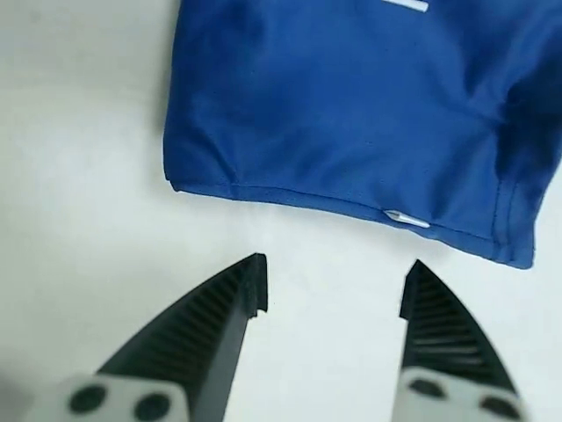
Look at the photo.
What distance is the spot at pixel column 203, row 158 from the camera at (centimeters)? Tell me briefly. It's about 15.0cm away.
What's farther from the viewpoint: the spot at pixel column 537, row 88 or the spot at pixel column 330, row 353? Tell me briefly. The spot at pixel column 330, row 353 is the more distant one.
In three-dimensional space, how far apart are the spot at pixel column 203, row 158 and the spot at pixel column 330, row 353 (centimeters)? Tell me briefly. It comes to 13.5cm.
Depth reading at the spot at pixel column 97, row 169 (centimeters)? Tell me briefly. 18.4cm from the camera.
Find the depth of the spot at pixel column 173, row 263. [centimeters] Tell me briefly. The camera is 20.1cm from the spot at pixel column 173, row 263.
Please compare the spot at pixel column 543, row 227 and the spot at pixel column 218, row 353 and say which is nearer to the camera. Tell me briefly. It looks like the spot at pixel column 218, row 353 is nearer.
